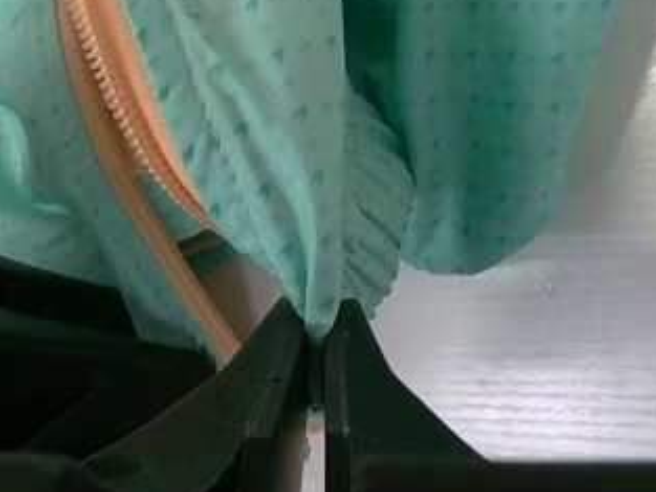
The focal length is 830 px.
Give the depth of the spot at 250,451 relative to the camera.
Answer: Approximately 81 millimetres.
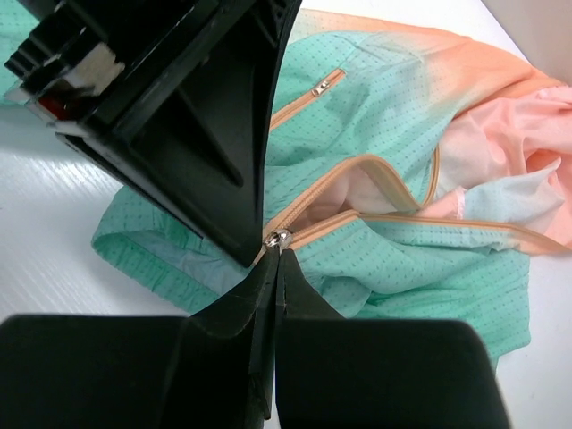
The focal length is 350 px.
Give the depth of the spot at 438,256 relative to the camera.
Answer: Approximately 308 millimetres.
